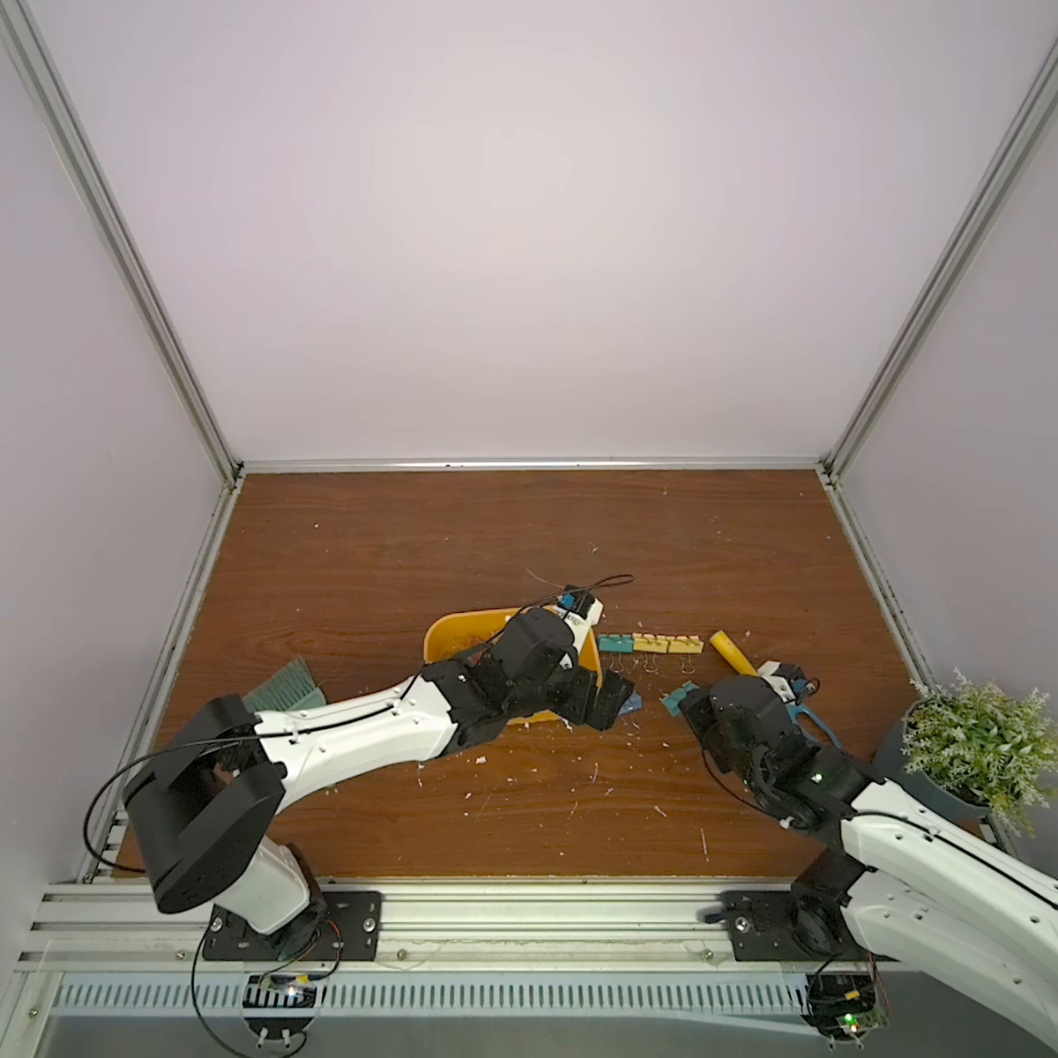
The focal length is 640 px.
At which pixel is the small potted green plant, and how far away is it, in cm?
(1033, 747), 68.4 cm
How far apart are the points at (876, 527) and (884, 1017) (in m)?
0.788
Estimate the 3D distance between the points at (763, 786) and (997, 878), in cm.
18.1
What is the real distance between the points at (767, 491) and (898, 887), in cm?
74.0
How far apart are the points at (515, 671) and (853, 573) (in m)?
0.758
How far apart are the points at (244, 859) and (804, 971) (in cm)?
64.7
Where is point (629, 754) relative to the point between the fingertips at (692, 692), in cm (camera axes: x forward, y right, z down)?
2.7, -7.9, 9.2
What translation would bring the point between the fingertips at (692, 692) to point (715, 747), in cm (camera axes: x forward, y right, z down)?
-12.3, -1.2, 3.0
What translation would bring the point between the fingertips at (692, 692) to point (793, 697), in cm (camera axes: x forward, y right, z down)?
-9.3, 9.2, -1.9
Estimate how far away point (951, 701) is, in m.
0.761
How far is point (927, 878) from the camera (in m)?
0.509
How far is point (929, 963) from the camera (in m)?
0.554
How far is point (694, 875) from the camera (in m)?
0.783
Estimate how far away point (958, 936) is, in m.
0.543
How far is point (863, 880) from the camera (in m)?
0.645
